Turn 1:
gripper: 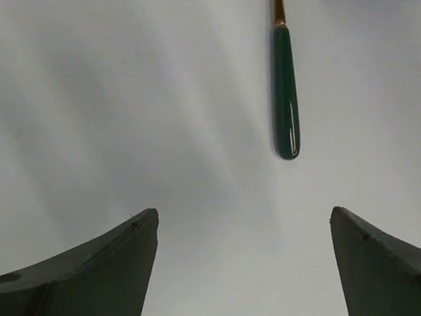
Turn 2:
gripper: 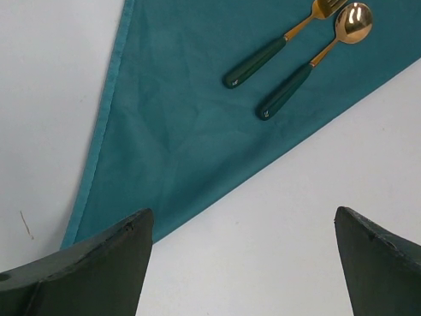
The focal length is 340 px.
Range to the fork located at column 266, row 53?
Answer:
about 354 millimetres
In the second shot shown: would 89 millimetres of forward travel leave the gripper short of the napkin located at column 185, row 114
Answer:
yep
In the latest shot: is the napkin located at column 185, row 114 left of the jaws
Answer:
yep
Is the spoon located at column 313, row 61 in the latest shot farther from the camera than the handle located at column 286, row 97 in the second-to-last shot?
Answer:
yep
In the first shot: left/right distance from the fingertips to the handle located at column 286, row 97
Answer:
right 27 millimetres
